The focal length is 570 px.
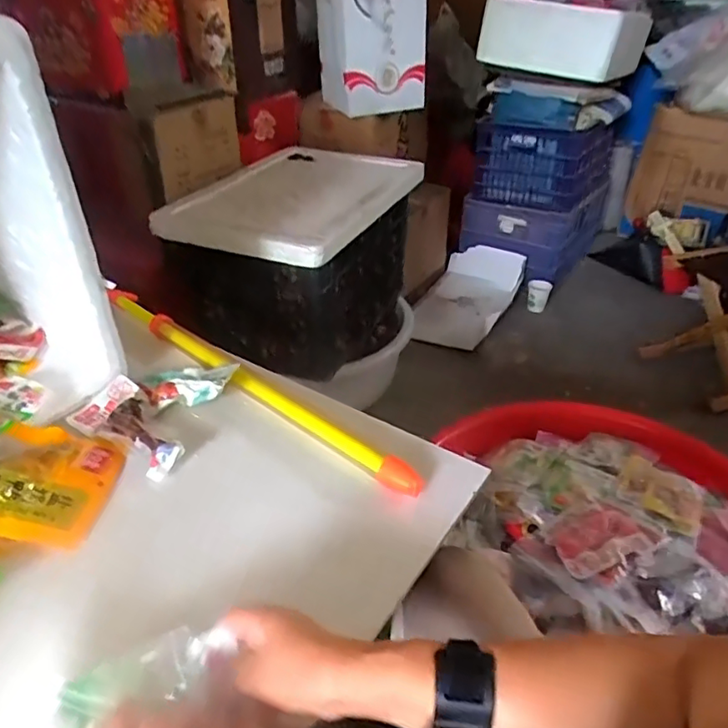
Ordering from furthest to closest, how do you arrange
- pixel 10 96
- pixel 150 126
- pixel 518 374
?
1. pixel 518 374
2. pixel 150 126
3. pixel 10 96

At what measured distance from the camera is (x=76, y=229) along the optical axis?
60.2 centimetres

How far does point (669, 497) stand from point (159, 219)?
1006 millimetres

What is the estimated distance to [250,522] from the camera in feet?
1.79

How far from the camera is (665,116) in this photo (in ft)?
6.87

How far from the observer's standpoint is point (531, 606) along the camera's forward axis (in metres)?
0.77

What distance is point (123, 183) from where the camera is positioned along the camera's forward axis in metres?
1.25

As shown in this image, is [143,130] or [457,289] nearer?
[143,130]

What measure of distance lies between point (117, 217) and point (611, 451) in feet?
3.79

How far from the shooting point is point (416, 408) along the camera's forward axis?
4.615 feet

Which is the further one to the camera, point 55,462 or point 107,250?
point 107,250

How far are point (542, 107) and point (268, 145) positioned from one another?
828 millimetres

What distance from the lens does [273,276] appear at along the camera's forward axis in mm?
1064

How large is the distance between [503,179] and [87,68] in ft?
4.00

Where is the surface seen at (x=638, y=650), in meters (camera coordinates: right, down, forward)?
(0.157, 0.165, 0.328)

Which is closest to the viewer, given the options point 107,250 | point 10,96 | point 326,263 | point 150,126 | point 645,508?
point 10,96

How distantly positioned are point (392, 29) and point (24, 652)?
4.529ft

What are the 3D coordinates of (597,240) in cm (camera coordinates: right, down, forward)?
(83.6, -44.1, 205.1)

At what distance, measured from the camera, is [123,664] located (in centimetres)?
38.7

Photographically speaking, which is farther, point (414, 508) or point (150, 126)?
point (150, 126)

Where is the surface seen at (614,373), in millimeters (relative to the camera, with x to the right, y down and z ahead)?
(706, 27, 1617)

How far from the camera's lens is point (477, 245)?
1946mm

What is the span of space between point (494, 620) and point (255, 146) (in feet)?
4.27
